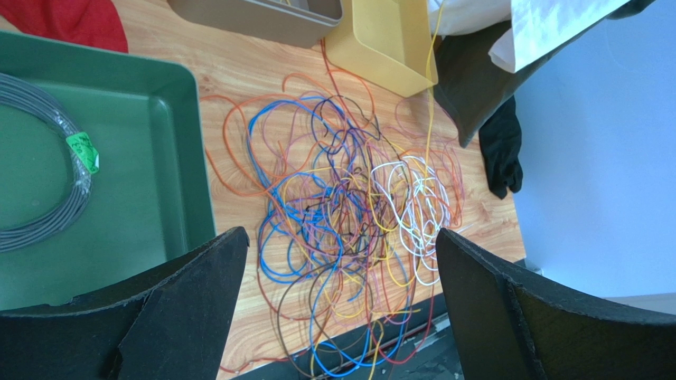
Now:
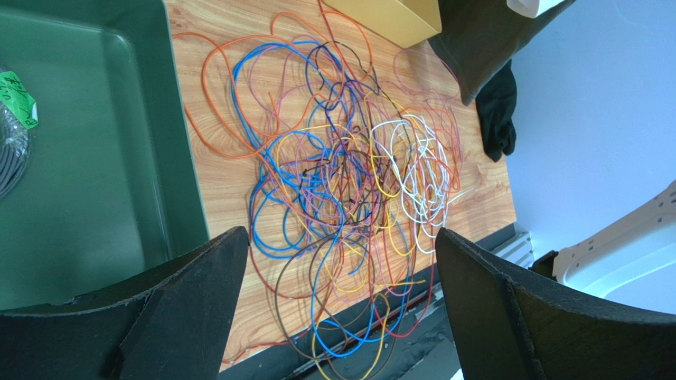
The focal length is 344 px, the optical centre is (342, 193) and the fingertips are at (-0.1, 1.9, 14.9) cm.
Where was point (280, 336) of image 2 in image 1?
[281, 353]
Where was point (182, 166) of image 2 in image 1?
[202, 201]
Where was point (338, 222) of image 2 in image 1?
[337, 252]
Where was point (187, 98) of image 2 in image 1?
[211, 147]
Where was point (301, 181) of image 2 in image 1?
[304, 216]
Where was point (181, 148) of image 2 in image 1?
[202, 187]
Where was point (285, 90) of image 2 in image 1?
[293, 138]
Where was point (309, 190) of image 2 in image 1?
[311, 224]
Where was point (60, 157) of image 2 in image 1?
[111, 195]
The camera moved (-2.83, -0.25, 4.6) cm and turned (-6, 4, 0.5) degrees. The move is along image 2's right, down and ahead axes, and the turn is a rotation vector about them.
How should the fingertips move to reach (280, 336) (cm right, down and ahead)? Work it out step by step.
Same point in image 1: (281, 353)
Lens distortion: small
Corrected for the turn = (281, 353) rotated by (6, -4, -0.5) degrees = (260, 314)
Shift in y = 314 - 336 = -22 px
Pixels from centre = 314 - 193 = 121 px
Depth = (focal length * move down - pixels from centre * move ahead) / shift = (344 * (-0.25) - 121 * 4.6) / (-22) = (-86 - 556.6) / (-22) = -642.6 / (-22) = 29.2 cm
Right of the camera = (x - centre x) * depth / focal length = (280 - 342) * 29.2 / 344 = -5.3 cm
Down from the camera = (y - centre y) * depth / focal length = (336 - 193) * 29.2 / 344 = 12.1 cm
From the fingertips = (right, down, depth) - fingertips = (-5.3, 12.1, 29.2) - (-0.1, 1.9, 14.9) = (-5.2, 10.2, 14.3) cm
Is that point where the fingertips would close? no
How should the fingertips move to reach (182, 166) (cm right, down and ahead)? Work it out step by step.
Same point in image 1: (202, 201)
Lens distortion: small
Corrected for the turn = (202, 201) rotated by (6, -4, -0.5) degrees = (173, 166)
Shift in x = 173 - 182 = -9 px, too small to triangulate
Depth by eye: about 20.7 cm
Right of the camera = (x - centre x) * depth / focal length = (182 - 342) * 20.7 / 344 = -9.6 cm
Down from the camera = (y - centre y) * depth / focal length = (166 - 193) * 20.7 / 344 = -1.6 cm
From the fingertips = (right, down, depth) - fingertips = (-9.6, -1.6, 20.7) - (-0.1, 1.9, 14.9) = (-9.5, -3.5, 5.8) cm
Is that point where the fingertips would close? no
